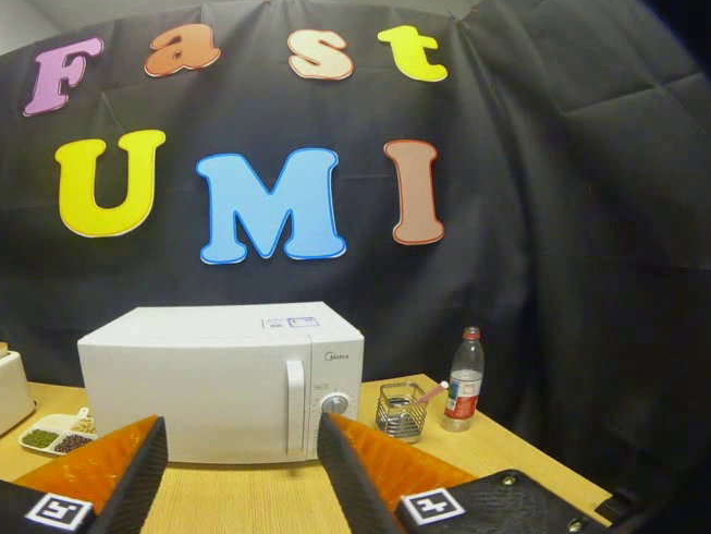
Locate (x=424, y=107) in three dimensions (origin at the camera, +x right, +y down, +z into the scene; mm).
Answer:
(217, -484, 872)

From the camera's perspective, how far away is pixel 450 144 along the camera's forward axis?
2.877 ft

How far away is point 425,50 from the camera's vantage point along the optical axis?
0.880 metres

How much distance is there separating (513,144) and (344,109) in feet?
1.528

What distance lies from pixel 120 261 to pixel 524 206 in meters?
1.030

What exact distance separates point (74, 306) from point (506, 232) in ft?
3.637

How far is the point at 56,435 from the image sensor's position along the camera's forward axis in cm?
39.7

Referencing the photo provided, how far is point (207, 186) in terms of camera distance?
2.545ft

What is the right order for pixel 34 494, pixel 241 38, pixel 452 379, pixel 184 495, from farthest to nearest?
pixel 241 38 → pixel 452 379 → pixel 184 495 → pixel 34 494

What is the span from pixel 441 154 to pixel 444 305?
1.421 ft

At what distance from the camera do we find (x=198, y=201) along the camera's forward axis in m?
0.773

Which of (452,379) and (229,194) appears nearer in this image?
(452,379)

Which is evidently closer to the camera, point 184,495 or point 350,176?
point 184,495

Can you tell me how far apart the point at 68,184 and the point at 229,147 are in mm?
443

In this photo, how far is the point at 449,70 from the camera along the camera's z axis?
885mm

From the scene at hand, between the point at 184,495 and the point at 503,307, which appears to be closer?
the point at 184,495

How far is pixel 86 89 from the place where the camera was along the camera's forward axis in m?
0.681

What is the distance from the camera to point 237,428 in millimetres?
425

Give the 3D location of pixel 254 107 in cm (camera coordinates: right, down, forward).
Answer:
(-22.5, -46.6, 79.2)

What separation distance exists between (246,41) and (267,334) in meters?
0.900

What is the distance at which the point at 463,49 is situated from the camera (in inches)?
34.81

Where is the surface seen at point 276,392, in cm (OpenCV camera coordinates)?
(-9.6, 19.0, 43.3)

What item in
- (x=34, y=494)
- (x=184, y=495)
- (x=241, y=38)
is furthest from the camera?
(x=241, y=38)
